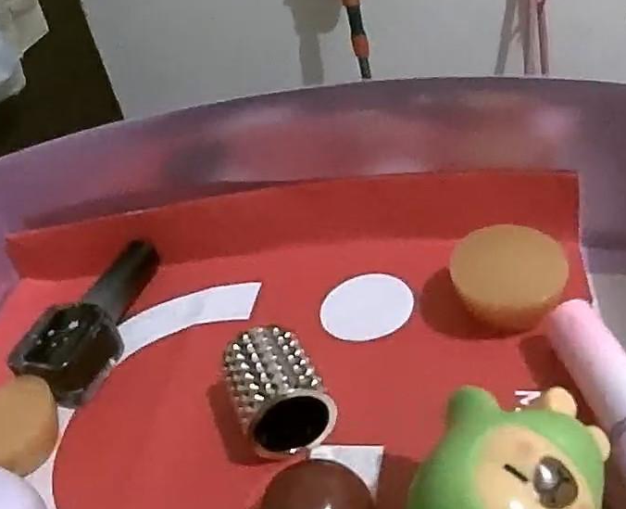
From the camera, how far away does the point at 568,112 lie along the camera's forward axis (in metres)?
0.177

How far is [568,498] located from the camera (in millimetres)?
88

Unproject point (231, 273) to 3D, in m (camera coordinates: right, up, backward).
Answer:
(-0.032, -0.007, -0.225)

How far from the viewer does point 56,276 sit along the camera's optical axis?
9.94 inches

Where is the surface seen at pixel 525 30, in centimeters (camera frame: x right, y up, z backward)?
(46.5, 53.0, -115.2)

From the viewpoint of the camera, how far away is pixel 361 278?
0.672 feet

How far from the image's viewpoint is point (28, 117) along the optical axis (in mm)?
1131

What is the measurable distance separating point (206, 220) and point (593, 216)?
14.9cm

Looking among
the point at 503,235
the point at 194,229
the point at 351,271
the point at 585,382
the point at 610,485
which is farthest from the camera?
the point at 194,229

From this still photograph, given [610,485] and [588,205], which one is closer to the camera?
[610,485]

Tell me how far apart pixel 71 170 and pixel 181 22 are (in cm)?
124.5

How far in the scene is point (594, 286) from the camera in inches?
7.29

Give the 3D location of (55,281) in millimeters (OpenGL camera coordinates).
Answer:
(-123, -8, -254)

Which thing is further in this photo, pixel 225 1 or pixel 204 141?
pixel 225 1

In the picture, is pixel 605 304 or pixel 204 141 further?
pixel 204 141

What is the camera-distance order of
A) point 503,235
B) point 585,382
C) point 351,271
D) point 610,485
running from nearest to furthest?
point 610,485, point 585,382, point 503,235, point 351,271

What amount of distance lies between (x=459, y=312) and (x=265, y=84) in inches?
51.30

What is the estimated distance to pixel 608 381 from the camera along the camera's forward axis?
5.03 inches

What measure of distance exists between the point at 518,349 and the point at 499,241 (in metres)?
0.035

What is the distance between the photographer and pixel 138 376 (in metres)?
0.190

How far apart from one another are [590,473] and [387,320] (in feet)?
0.319

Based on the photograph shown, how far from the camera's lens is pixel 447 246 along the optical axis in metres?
0.204

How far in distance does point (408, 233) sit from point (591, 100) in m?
0.083
